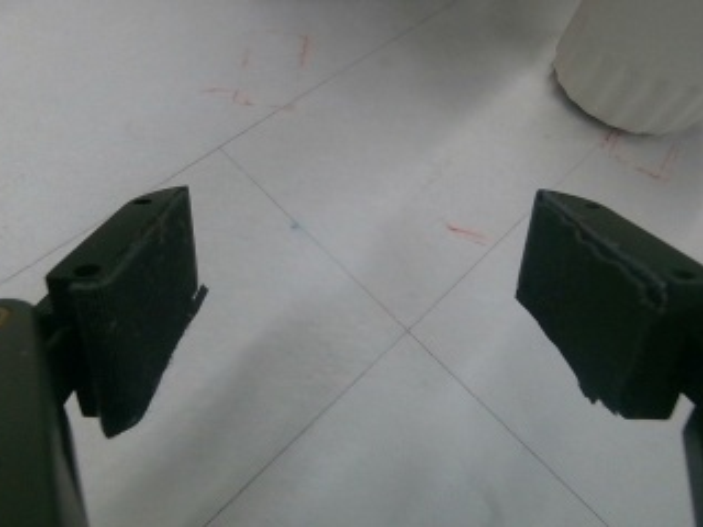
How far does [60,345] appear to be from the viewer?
2.82 inches

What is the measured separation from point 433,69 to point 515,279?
0.321 ft

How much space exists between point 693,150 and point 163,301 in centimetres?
20.4

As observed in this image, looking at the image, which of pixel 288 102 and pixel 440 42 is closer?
pixel 288 102

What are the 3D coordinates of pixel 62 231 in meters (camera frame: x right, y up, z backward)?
(-0.092, 0.010, -0.147)

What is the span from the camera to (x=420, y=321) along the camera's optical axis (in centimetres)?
14.8

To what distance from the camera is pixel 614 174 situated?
0.602 ft

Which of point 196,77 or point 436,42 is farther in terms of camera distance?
point 436,42

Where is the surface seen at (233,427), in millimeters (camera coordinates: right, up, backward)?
(-32, -44, -126)

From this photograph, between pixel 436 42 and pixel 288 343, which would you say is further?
pixel 436 42

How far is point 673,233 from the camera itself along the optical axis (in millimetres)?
173

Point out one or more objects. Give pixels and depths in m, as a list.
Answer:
- white cup (664, 66): 0.161 m

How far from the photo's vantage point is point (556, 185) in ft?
0.59

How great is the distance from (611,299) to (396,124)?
0.405 feet

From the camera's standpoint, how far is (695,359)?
2.78 inches

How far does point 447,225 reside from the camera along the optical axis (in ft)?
0.54

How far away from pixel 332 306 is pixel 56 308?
84mm

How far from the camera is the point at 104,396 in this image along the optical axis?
3.02 inches
